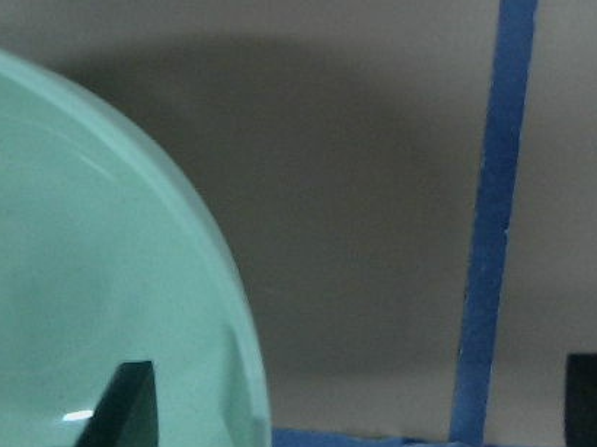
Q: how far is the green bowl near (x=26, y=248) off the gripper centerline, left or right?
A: 0.09m left
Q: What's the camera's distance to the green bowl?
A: 0.18m
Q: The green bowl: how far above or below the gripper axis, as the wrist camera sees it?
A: 0.02m up
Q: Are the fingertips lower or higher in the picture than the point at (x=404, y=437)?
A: higher
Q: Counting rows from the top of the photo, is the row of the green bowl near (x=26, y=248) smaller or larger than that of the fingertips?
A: smaller
